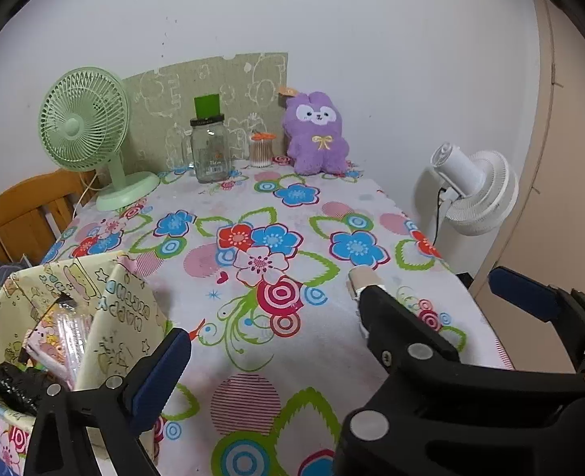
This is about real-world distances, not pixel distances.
The vector from the spot at pixel (x=176, y=404) to the spot at pixel (x=227, y=224) has a length of 264 mm.
The difference in camera distance, the spot at pixel (x=240, y=123) minus the spot at pixel (x=394, y=308), is 489 mm.
Comparing the spot at pixel (x=401, y=177) and the spot at pixel (x=176, y=404), the more distant object is the spot at pixel (x=401, y=177).
